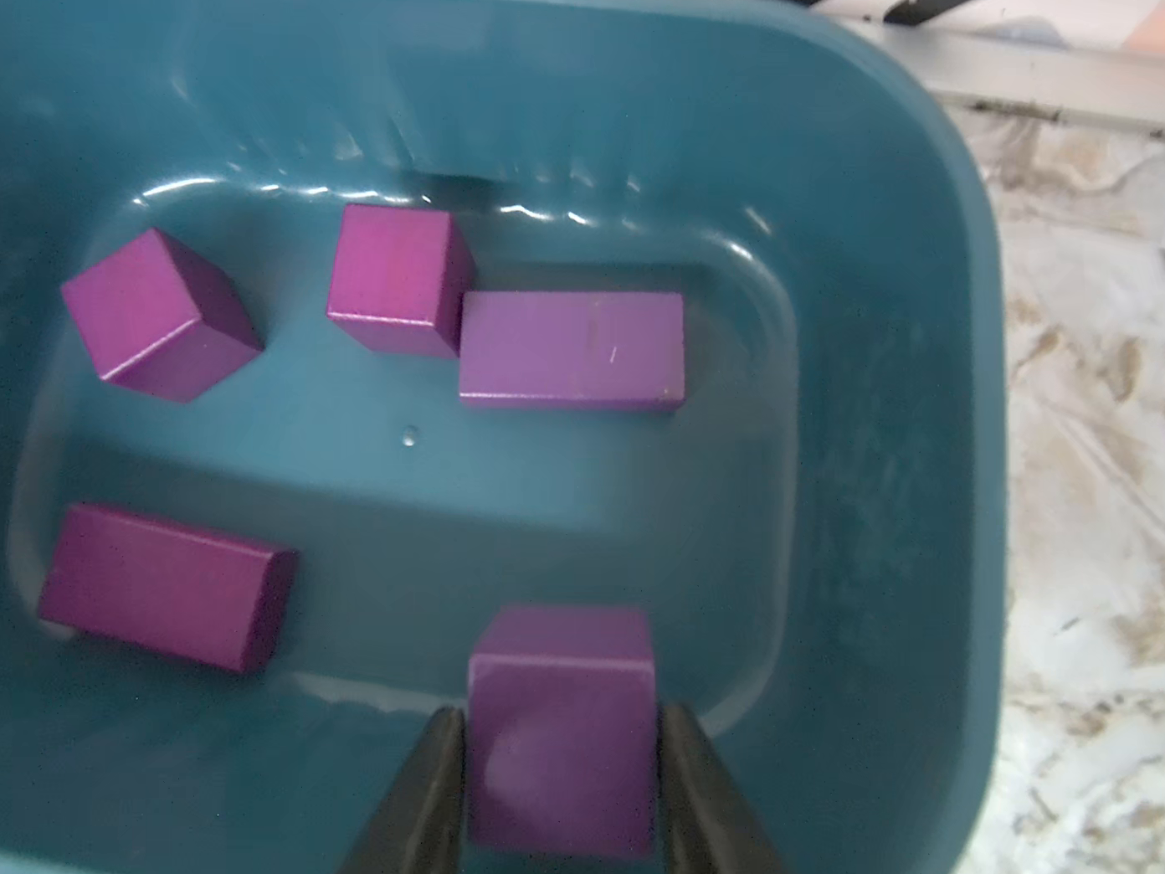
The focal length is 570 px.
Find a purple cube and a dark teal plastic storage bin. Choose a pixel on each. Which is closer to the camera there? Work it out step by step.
Purple cube: pixel (560, 666), depth ≈ 8.6 cm
Dark teal plastic storage bin: pixel (64, 98), depth ≈ 14.6 cm
Compare the depths: 8.6 < 14.6
Closer to the camera: purple cube
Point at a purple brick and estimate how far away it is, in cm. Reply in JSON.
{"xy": [180, 590], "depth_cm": 14.5}
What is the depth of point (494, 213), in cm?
17.3
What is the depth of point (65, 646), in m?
0.15
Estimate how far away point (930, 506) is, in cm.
10.4
